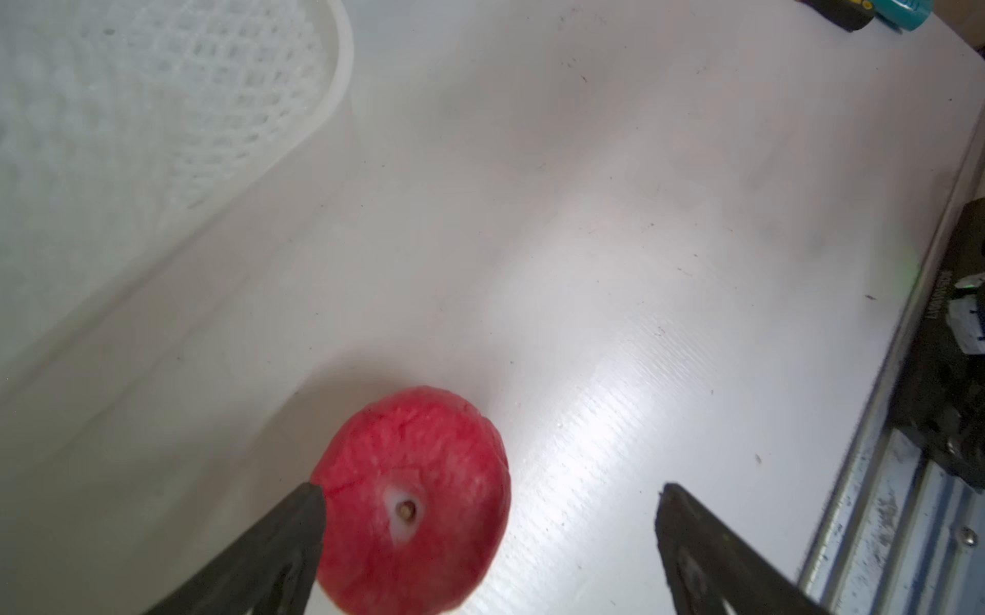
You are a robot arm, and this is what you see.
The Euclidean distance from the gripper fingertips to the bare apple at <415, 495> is 3.4 cm.
